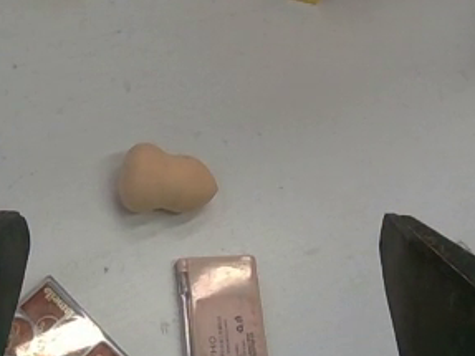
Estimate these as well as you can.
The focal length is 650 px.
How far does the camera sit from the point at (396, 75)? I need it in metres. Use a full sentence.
Measured from the camera, the point at (396, 75) is 0.475 m away.

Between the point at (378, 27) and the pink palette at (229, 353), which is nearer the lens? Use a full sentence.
From the camera's viewpoint, the closer of the pink palette at (229, 353) and the point at (378, 27) is the pink palette at (229, 353).

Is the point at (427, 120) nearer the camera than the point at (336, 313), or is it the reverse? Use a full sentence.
Between the point at (427, 120) and the point at (336, 313), the one closer to the camera is the point at (336, 313).

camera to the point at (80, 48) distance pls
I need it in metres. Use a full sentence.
The photo places the point at (80, 48) at a depth of 0.410 m.

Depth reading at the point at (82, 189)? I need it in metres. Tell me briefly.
The depth at the point at (82, 189) is 0.375 m.

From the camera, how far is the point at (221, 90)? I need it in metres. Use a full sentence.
The point at (221, 90) appears at a camera distance of 0.428 m.

